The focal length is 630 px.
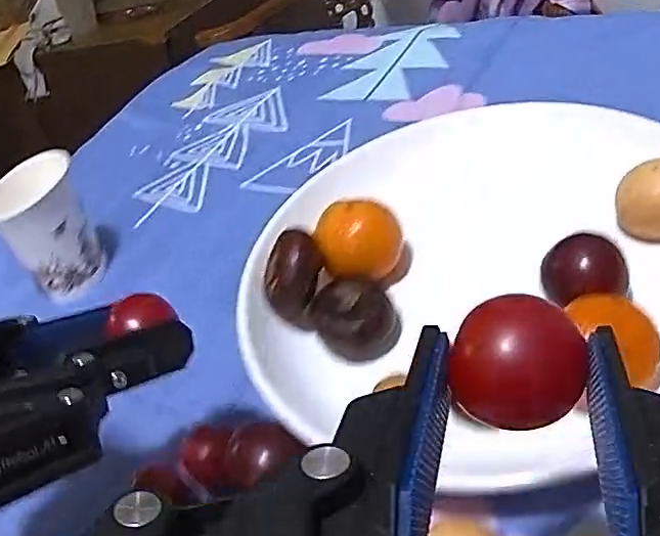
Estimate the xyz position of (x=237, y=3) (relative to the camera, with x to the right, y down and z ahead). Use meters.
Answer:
(-0.217, -0.535, 1.236)

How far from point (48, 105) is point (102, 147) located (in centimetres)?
98.1

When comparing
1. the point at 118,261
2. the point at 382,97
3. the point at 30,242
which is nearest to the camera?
the point at 30,242

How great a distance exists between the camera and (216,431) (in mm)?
273

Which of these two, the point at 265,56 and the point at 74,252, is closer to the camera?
the point at 74,252

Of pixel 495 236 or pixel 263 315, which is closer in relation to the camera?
pixel 263 315

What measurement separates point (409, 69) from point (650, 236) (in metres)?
0.295

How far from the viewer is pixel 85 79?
50.42 inches

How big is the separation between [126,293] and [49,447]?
27.7 cm

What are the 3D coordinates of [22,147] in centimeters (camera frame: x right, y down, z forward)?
(-86.8, -28.5, 156.8)

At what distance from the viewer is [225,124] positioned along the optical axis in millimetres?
555

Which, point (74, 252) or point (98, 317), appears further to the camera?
point (74, 252)

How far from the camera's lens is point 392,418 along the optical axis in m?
0.100

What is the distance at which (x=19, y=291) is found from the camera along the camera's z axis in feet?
1.477

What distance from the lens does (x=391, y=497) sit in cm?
8.4

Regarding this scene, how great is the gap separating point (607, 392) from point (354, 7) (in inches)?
46.79

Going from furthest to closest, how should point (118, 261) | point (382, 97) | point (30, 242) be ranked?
point (382, 97) → point (118, 261) → point (30, 242)

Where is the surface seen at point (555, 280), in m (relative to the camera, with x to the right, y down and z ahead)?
(0.096, 0.006, 0.258)

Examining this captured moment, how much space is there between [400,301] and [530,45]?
0.948 ft

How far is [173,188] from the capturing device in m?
0.500

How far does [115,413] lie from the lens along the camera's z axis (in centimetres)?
33.5

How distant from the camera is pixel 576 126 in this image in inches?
13.68

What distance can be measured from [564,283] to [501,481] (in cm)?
9.6
